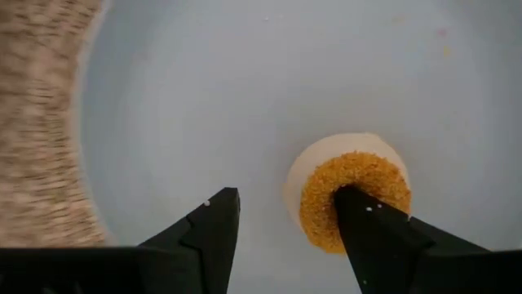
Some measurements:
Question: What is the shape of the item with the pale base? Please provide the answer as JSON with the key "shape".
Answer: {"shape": "round"}

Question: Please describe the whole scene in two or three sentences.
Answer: A small round item with a rough orange topping and a pale base rests on a smooth, pale blue-grey surface that resembles a plate. Two black gripper fingers extend from the bottom of the view, one of them overlapping the item. A brown, textured surface is visible along the left side.

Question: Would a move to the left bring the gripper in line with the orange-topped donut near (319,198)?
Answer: no

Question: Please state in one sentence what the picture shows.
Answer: The picture shows a black gripper positioned over a small, orange-topped round item on a pale blue-grey surface.

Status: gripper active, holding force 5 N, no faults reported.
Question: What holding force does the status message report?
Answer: The reported holding force is 5 N.

